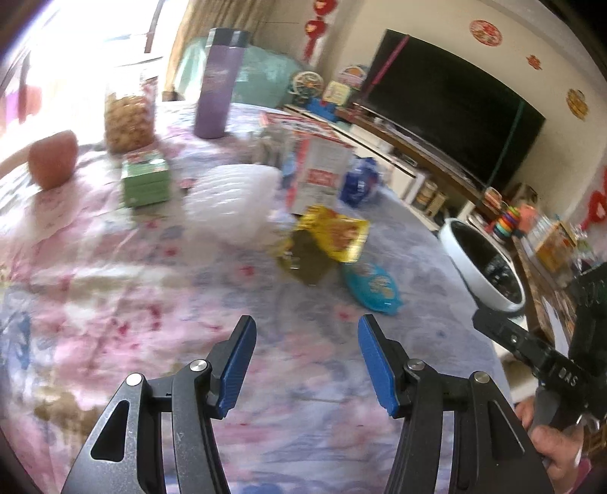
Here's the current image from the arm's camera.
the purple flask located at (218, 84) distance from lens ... 10.0 inches
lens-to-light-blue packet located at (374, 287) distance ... 8.0 inches
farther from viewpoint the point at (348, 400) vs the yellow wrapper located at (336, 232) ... the yellow wrapper located at (336, 232)
